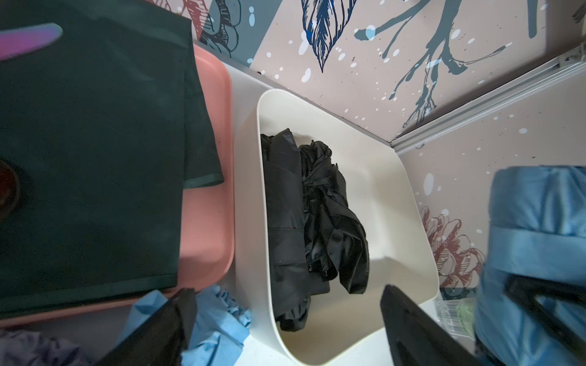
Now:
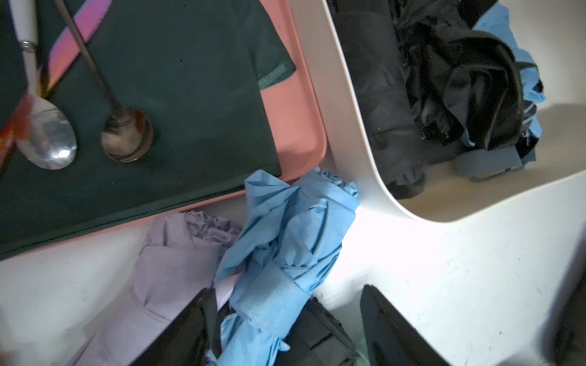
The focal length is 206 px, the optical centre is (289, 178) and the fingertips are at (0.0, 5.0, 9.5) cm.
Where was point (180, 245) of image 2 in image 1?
out of view
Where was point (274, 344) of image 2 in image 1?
out of view
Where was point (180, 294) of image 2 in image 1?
out of view
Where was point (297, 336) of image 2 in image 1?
out of view
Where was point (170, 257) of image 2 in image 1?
out of view
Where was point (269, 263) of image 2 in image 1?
out of view
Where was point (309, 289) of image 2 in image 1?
out of view
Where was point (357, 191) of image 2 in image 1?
[250, 320]
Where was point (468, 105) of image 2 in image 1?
[340, 256]
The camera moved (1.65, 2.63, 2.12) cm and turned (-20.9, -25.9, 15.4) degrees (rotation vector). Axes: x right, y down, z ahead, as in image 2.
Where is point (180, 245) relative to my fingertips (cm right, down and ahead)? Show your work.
Match in image 1: out of view, so can't triangulate
Estimated depth ≈ 12.5 cm
Right of the camera ≈ -6.6 cm
Down from the camera ≈ 3.8 cm
Offset = (right, down, depth) − fingertips = (-6.6, 3.8, 12.5) − (0.0, 5.0, 9.5) = (-6.6, -1.2, 3.0) cm
Between the fingers? no
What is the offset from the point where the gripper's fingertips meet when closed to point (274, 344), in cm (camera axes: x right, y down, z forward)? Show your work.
Match in image 1: out of view, so can't triangulate
Estimated depth ≈ 13.3 cm
Right of the camera ≈ -1.0 cm
Down from the camera ≈ 10.1 cm
Offset = (right, down, depth) − fingertips = (-1.0, 10.1, 13.3) − (0.0, 5.0, 9.5) = (-1.0, 5.1, 3.8) cm
Between the fingers? no
